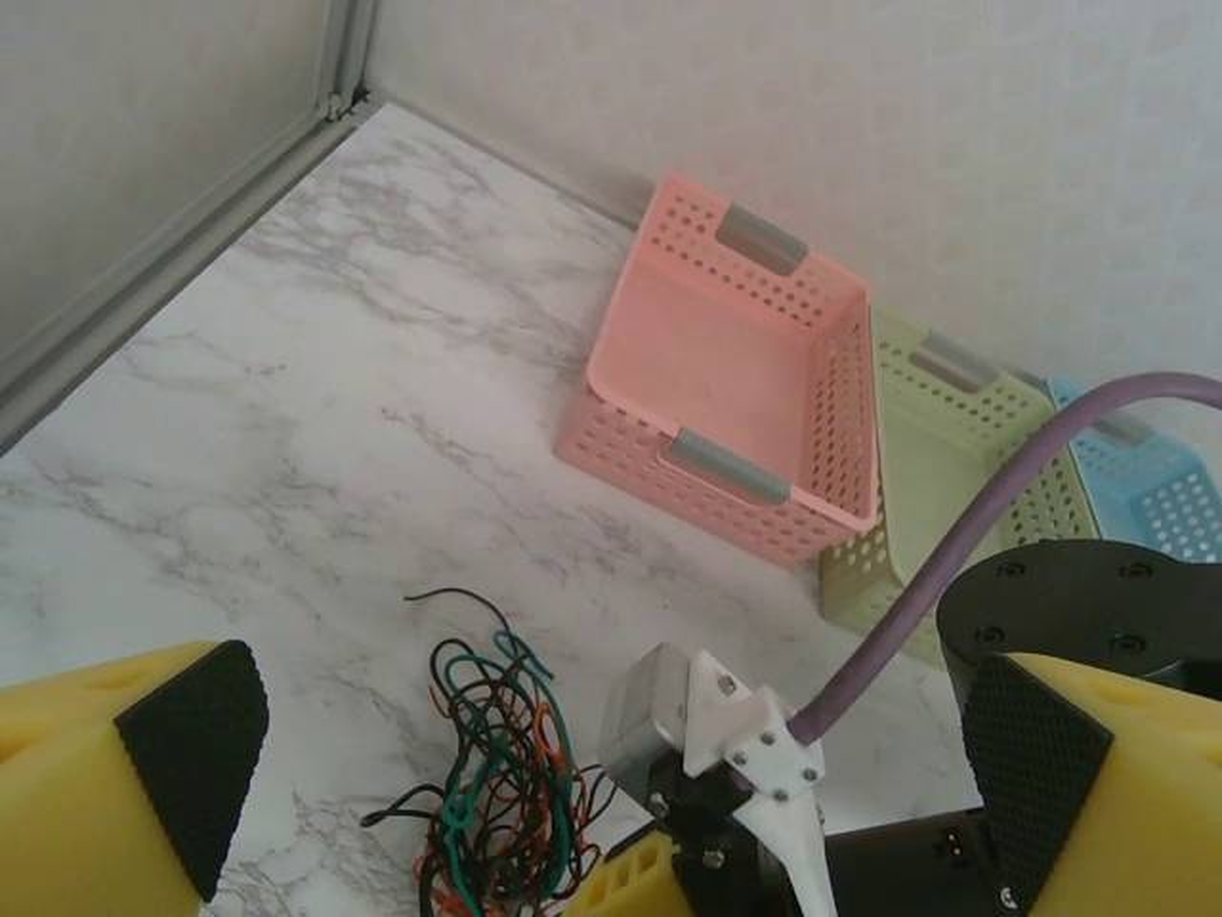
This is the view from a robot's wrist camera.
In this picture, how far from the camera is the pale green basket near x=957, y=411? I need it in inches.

It's 27.5 inches away.

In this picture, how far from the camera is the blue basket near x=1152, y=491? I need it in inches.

It's 30.3 inches away.

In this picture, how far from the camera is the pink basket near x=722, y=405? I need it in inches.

It's 23.8 inches away.

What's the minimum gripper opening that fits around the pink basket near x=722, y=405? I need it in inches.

roughly 9.2 inches

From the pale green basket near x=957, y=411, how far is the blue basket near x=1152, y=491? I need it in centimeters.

Roughly 26.2 centimeters.

